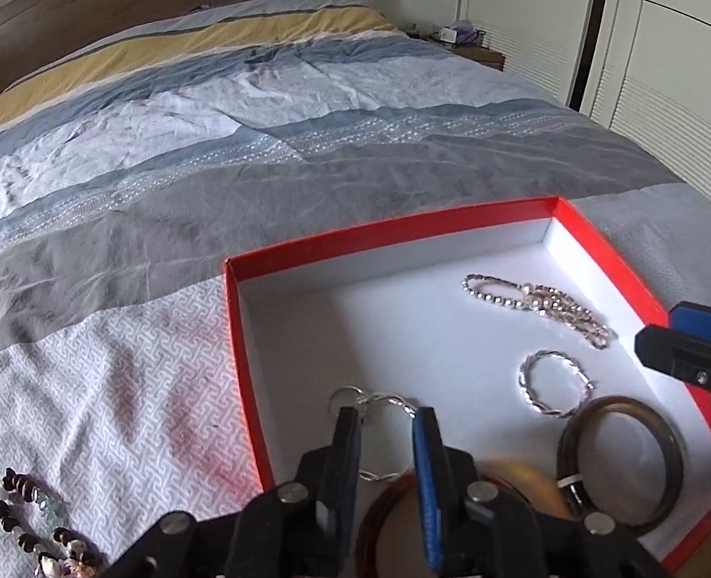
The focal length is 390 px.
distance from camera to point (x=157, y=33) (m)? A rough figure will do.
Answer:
Its depth is about 0.90 m.
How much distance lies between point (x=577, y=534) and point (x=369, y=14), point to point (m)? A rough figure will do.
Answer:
My estimate is 1.39 m.
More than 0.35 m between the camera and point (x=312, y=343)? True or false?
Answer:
false
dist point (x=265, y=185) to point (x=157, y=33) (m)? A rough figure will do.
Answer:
Looks like 1.09 m.
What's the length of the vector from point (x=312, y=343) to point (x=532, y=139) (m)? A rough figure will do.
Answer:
roughly 0.38 m
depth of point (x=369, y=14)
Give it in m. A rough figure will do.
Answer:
1.06 m or so.
